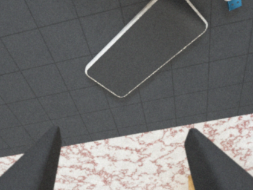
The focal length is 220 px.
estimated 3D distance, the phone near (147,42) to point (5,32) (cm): 15.9
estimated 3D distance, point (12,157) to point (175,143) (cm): 109.7
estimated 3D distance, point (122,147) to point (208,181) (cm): 138.2
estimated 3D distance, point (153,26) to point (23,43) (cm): 14.8
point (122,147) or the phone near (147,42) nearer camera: phone near (147,42)
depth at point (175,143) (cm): 145.6
